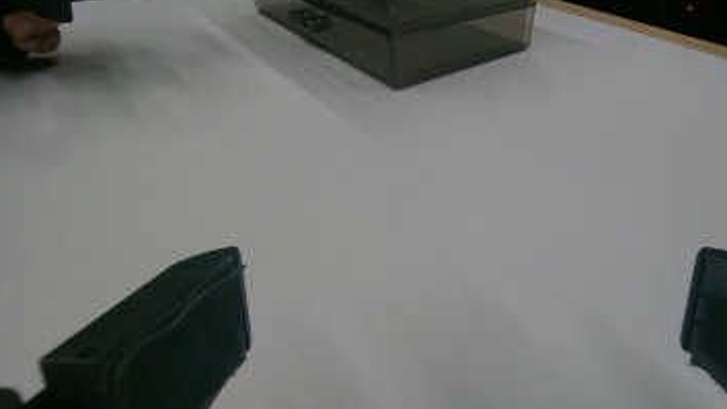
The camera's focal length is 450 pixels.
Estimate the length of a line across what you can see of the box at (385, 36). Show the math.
True size ≈ 18.2 cm
Opposite edges: (302, 36), (528, 36)
Size in pixels = 528 − 302 = 226 px
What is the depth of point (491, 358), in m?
0.144
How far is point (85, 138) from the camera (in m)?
0.250
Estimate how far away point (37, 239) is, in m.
0.187
